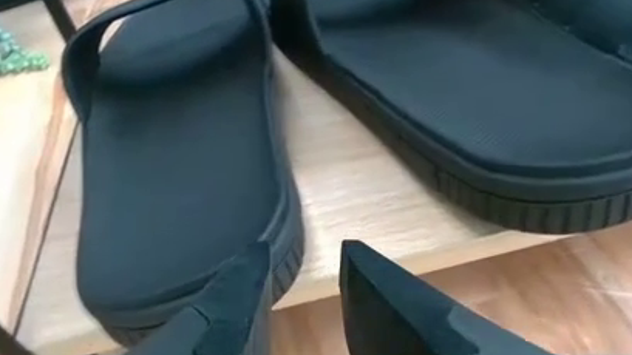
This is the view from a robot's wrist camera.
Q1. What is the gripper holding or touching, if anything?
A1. Possibly the edge of a dark sandal

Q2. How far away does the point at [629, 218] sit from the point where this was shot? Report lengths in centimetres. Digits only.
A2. 15.8

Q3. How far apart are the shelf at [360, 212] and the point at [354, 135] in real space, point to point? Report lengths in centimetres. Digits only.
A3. 4.9

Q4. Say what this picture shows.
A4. A close-up of a pair of dark slide sandals on a pale wooden board, with a gripper's jaws in front of them.

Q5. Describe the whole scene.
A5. Two dark slide sandals rest on a light wooden board, seen from close up. The dark jaws of a gripper reach in from the bottom edge, with one of them by the front of the left sandal. A wood-look surface shows beyond the board at the lower right, and something small and green is at the upper left.

